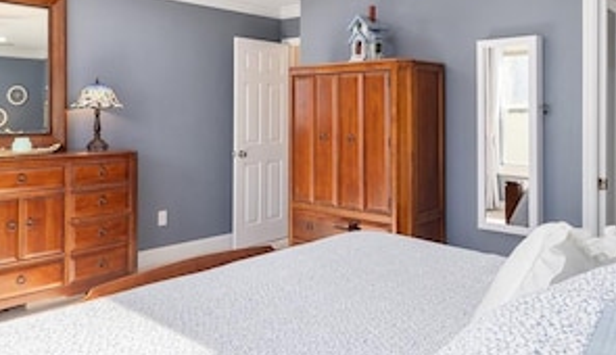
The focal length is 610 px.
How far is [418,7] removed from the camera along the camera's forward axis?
442 cm

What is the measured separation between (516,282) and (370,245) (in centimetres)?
117

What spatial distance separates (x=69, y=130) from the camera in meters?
4.62

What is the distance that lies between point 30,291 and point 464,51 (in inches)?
129

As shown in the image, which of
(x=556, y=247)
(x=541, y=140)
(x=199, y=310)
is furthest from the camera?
(x=541, y=140)

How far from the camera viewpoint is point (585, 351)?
26.9 inches

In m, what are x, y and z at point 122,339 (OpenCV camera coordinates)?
(-0.43, 0.38, 1.42)

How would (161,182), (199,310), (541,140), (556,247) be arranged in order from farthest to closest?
(161,182) → (541,140) → (199,310) → (556,247)

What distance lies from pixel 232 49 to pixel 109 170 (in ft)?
6.49

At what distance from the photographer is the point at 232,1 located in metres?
5.70

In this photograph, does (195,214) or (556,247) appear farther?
(195,214)

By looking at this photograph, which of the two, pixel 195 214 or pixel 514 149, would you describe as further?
pixel 195 214

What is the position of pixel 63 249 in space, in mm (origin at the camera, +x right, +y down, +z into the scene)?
(-1627, 479, 4060)

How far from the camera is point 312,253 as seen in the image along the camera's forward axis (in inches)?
91.5

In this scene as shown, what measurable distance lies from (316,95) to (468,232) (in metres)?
1.45

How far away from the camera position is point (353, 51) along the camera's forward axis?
451 centimetres

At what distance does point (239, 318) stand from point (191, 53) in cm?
420

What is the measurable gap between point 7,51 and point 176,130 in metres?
1.54

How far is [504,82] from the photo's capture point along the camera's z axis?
400 centimetres

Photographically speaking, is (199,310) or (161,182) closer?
(199,310)

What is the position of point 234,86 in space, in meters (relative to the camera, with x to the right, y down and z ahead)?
(-0.68, -0.84, 5.68)

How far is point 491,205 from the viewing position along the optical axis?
4.10 metres

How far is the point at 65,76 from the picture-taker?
15.0ft
